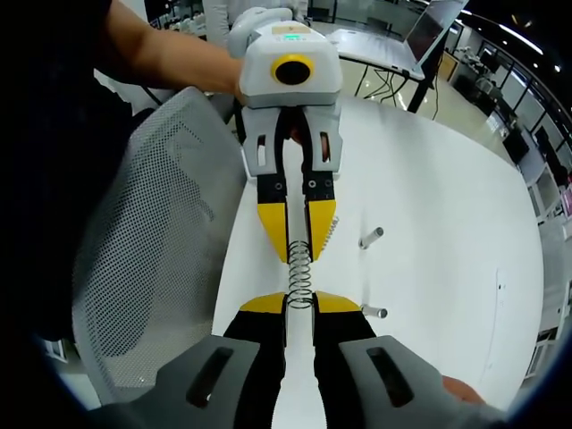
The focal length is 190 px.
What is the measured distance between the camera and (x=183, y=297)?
0.720 feet

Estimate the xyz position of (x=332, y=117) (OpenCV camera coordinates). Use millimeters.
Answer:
(33, -76, 138)

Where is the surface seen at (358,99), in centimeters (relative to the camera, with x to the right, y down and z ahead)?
(18.0, -30.4, 42.8)

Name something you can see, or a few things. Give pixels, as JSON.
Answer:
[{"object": "spring", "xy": [301, 269]}]

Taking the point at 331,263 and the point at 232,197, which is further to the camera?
the point at 232,197

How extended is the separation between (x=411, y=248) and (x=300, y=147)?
0.26 meters

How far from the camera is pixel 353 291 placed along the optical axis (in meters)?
0.23

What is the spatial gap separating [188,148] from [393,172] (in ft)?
1.14

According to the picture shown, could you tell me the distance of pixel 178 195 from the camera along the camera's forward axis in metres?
0.22

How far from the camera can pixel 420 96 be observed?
43.6cm

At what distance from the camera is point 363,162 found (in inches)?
12.89

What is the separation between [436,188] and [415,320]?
0.26 metres

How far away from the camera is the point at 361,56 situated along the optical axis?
0.28m

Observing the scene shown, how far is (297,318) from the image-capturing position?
21.6 cm

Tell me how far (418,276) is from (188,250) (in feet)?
1.15

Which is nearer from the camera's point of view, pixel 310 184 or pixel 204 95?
pixel 310 184

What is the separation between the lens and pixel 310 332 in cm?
20.7

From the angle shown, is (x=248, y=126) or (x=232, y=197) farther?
(x=232, y=197)
